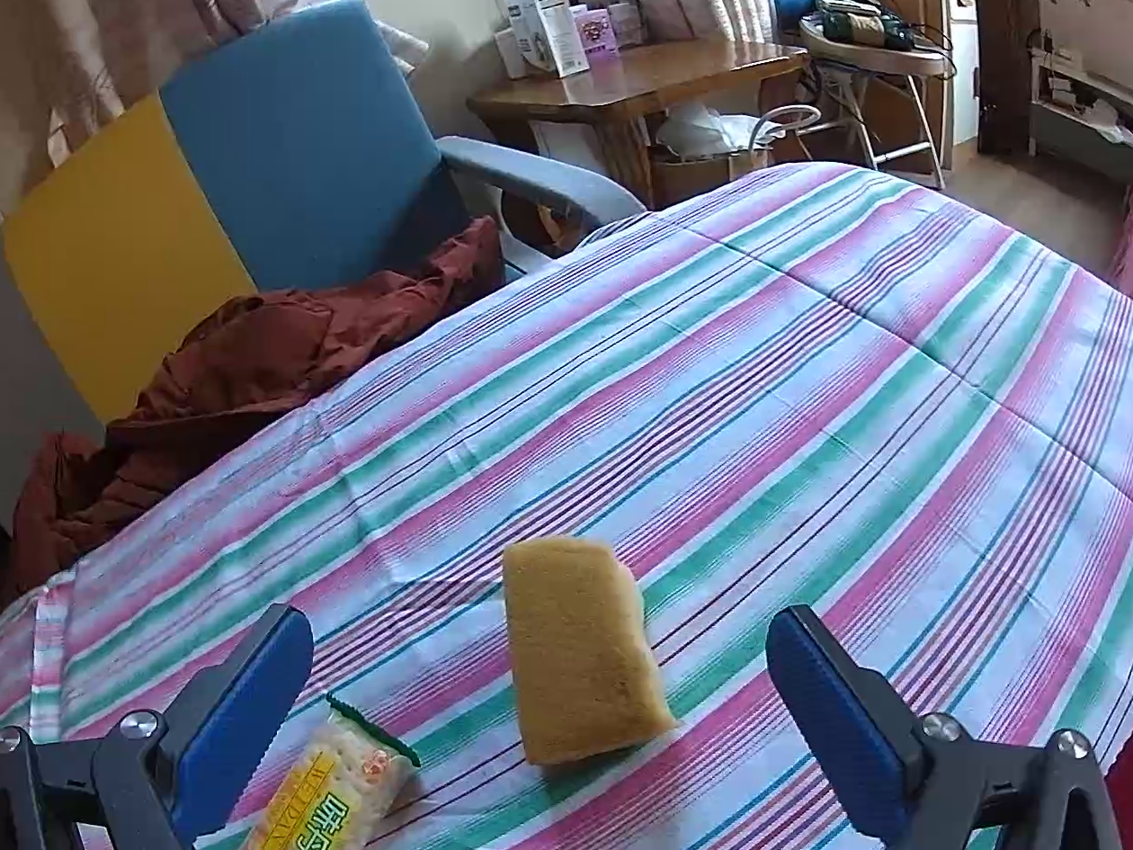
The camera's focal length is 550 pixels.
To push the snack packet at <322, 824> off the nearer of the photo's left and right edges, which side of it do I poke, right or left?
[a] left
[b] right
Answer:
b
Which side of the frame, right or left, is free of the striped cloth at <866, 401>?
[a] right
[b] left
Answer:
b
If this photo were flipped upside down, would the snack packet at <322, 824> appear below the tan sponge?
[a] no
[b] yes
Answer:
a
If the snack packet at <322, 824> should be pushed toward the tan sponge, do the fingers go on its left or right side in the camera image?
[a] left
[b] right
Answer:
a
